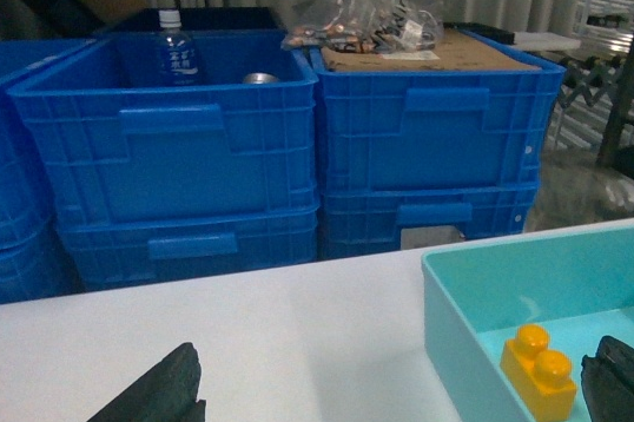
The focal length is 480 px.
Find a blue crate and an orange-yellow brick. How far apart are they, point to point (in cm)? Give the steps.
Blue crate: at (134, 150), depth ≈ 51.4 cm
Orange-yellow brick: at (537, 370), depth ≈ 35.4 cm
Difference across the image ≈ 42.2 cm
Depth difference = 51.4 - 35.4 = 16.0 cm
Distance = √(difference across the image² + depth difference²) = √(42.2² + 16.0²) = 45.1 cm
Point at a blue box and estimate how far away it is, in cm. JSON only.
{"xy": [362, 224], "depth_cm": 66.0}
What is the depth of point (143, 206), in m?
0.55
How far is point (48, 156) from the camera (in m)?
0.50
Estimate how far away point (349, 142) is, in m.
0.60
